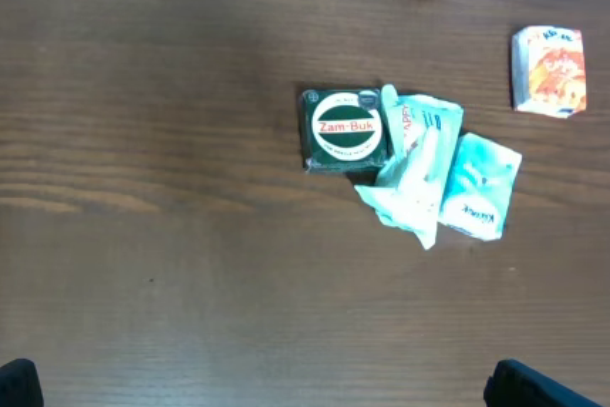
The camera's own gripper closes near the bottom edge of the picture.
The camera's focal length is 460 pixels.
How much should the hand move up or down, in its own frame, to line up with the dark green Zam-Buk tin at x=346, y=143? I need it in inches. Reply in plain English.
You'd move 1 in down.
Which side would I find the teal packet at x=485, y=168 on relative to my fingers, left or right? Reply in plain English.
It's right for the teal packet at x=485, y=168.
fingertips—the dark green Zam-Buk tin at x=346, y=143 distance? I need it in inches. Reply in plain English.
Distance is 11 in.
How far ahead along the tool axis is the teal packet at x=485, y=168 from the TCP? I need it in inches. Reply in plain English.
About 11 in.
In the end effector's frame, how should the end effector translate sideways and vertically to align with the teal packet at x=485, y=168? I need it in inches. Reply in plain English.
Move 7 in right and 2 in down.
